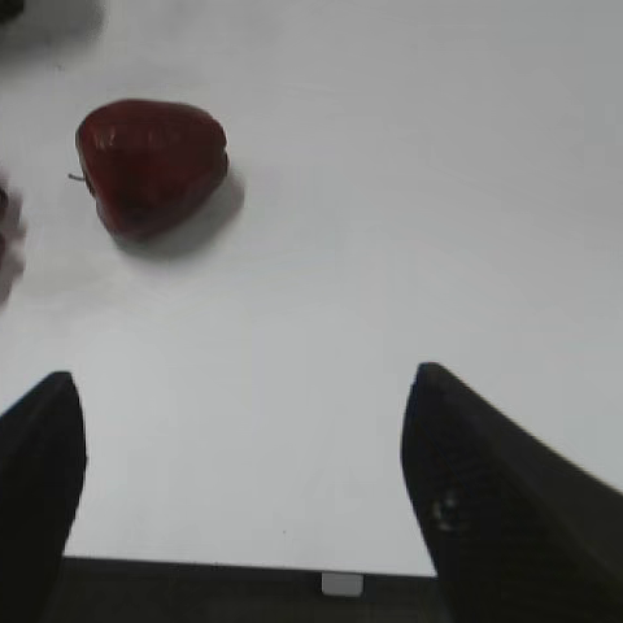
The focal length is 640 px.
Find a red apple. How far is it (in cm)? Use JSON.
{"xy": [151, 161], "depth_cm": 32.1}
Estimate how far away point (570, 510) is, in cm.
7.4
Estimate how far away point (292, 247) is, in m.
0.371
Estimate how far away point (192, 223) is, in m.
0.377
